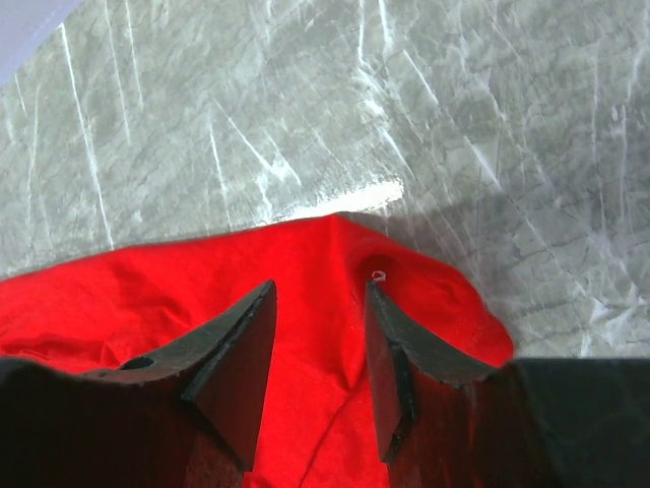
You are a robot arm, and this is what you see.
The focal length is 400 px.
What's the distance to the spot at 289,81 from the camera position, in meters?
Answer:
The camera is 0.193 meters from the spot at 289,81.
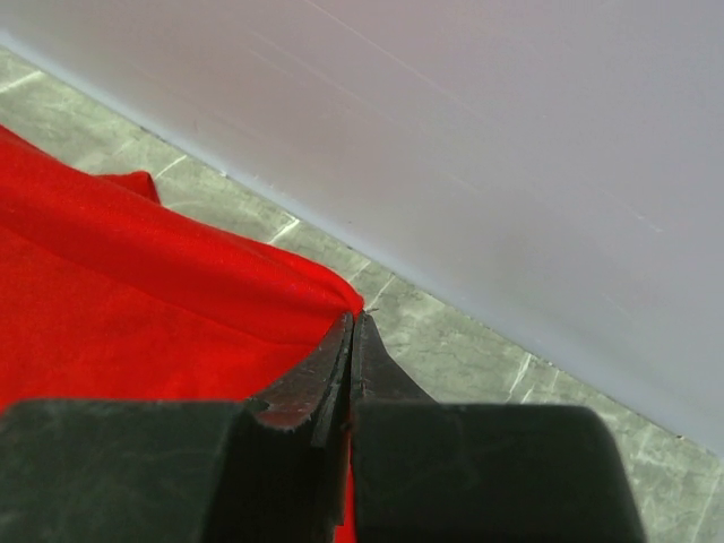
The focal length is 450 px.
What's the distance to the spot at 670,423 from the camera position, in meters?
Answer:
The camera is 0.284 meters from the spot at 670,423.
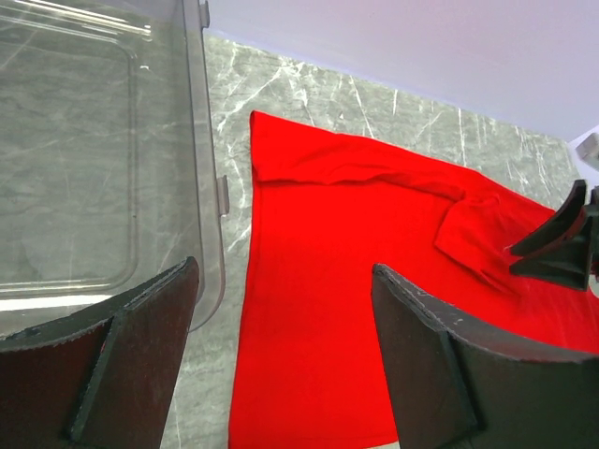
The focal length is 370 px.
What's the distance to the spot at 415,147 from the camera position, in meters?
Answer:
The camera is 0.585 meters from the spot at 415,147.
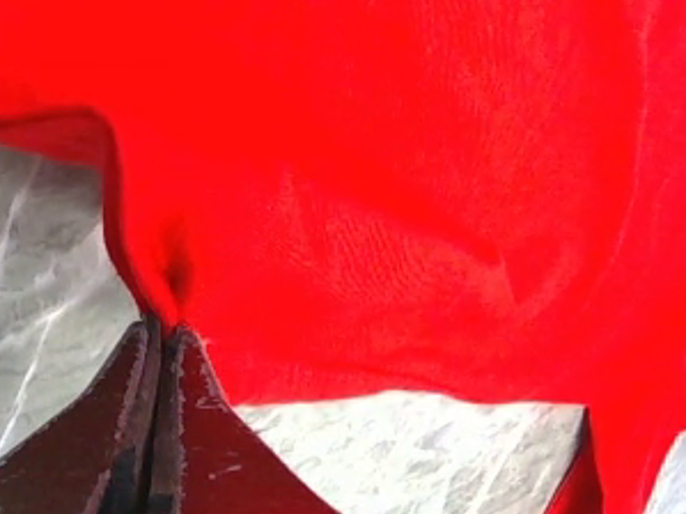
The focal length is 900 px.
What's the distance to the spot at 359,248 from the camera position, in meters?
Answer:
The camera is 0.258 meters from the spot at 359,248.
